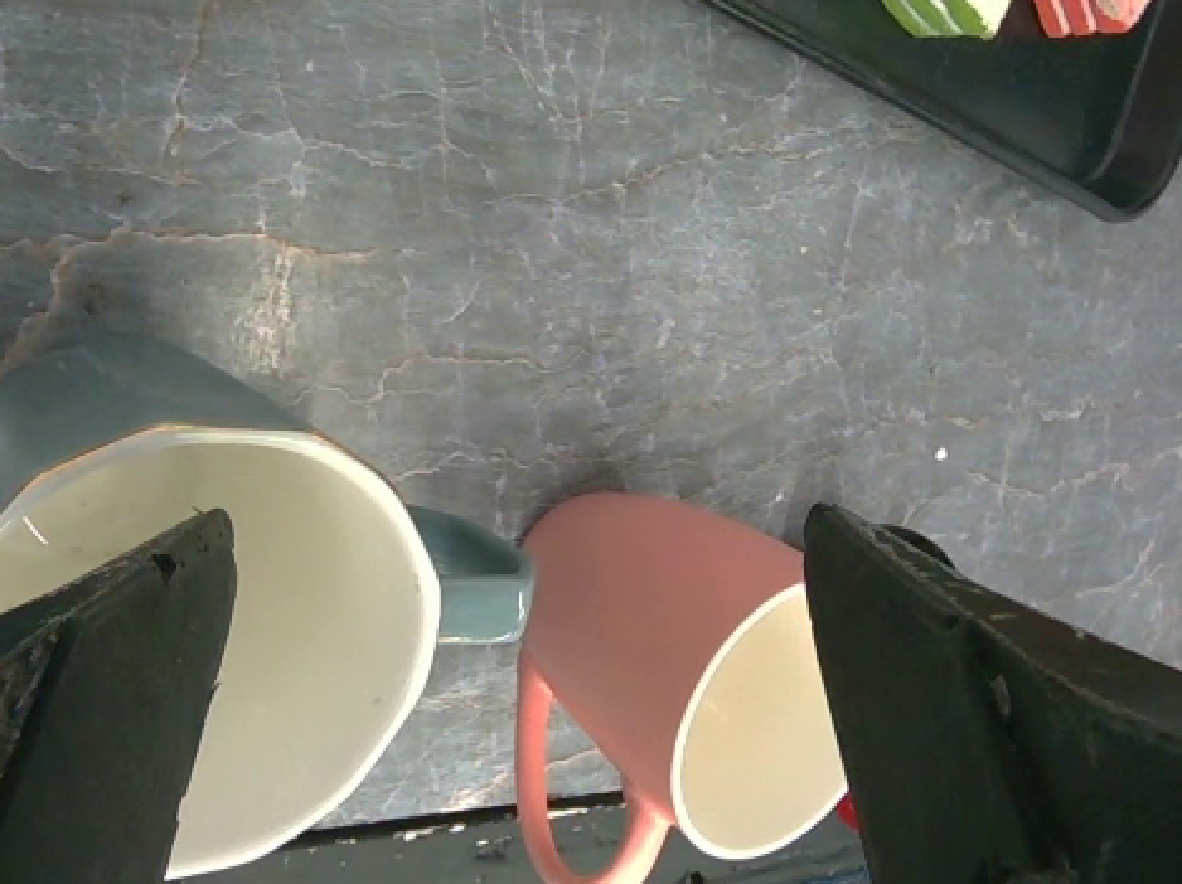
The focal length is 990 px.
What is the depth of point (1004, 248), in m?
0.425
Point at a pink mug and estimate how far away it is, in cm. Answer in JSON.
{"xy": [669, 633], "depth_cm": 25.4}
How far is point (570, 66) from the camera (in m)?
0.295
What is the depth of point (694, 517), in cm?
30.1
